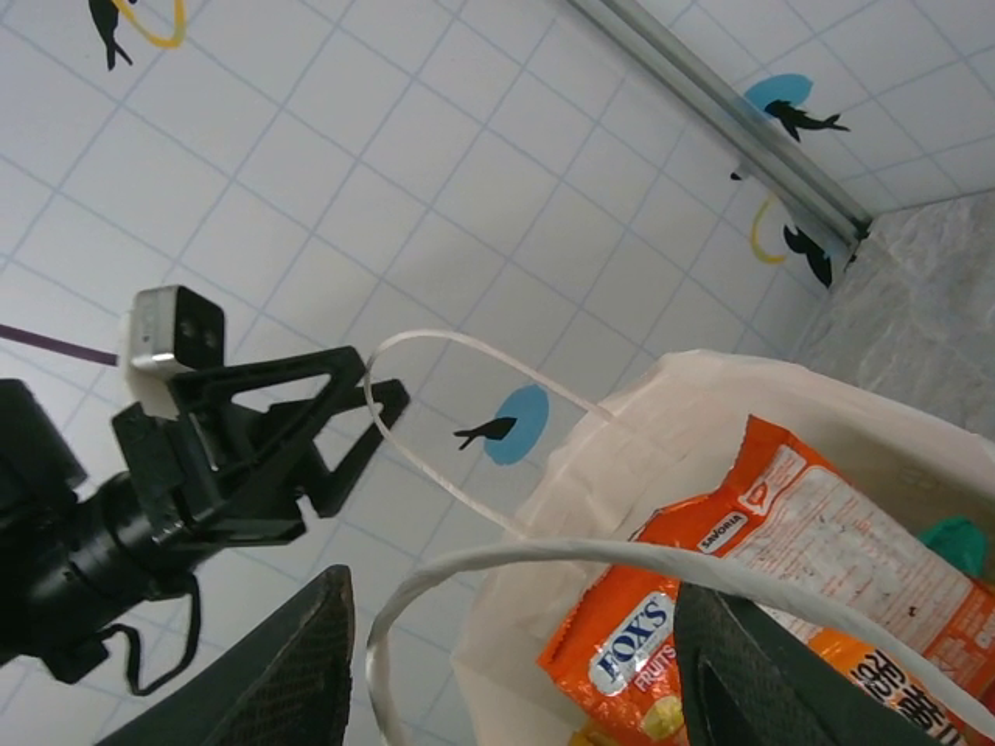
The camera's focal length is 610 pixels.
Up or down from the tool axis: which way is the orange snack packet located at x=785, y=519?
Down

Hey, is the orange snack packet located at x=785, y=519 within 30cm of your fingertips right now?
Yep

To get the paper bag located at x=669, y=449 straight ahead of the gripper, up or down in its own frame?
Down

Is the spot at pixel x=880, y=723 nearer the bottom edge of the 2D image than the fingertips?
Yep

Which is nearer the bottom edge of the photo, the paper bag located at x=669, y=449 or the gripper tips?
The gripper tips

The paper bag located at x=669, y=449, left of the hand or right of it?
Right

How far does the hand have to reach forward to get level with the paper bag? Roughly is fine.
17cm

